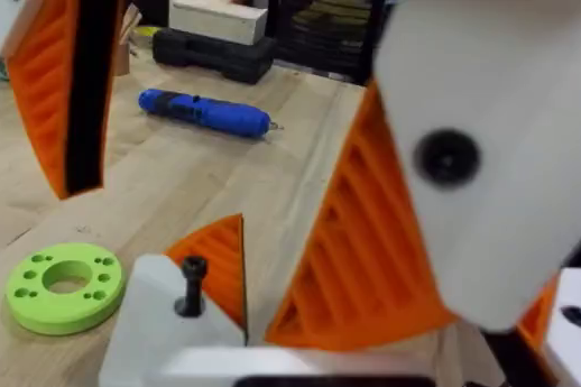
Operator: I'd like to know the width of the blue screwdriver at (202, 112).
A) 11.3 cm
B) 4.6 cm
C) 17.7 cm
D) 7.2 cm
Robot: B
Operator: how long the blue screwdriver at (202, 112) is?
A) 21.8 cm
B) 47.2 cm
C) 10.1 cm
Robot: A
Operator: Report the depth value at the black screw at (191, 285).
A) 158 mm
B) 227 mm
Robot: A
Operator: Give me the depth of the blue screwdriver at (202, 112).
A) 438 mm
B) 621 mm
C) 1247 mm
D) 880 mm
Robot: B
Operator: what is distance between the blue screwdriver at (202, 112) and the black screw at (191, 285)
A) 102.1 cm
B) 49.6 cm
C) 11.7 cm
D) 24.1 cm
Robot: B
